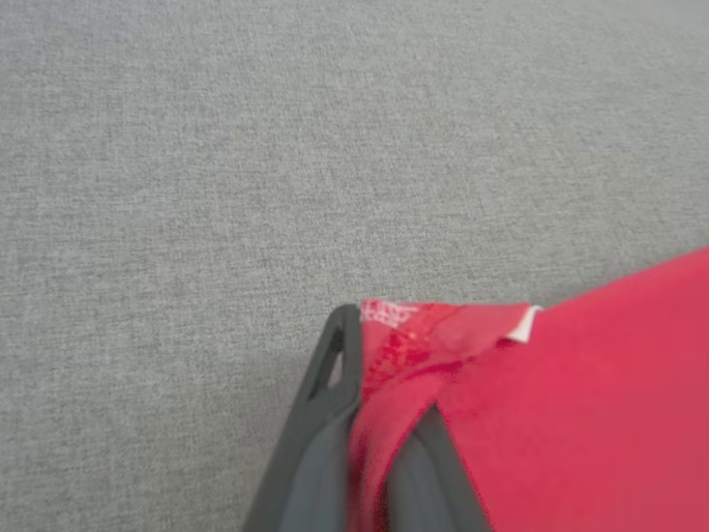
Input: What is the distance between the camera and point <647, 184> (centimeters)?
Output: approx. 23.0 centimetres
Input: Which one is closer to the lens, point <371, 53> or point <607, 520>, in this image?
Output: point <607, 520>
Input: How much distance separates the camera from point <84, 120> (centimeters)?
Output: approx. 18.0 centimetres
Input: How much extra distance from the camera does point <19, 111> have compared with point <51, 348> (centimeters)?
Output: approx. 3.4 centimetres
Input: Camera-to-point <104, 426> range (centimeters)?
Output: approx. 13.7 centimetres
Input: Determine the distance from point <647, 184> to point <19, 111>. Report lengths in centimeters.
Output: approx. 25.7 centimetres
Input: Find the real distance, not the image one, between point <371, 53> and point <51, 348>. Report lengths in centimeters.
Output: approx. 17.5 centimetres
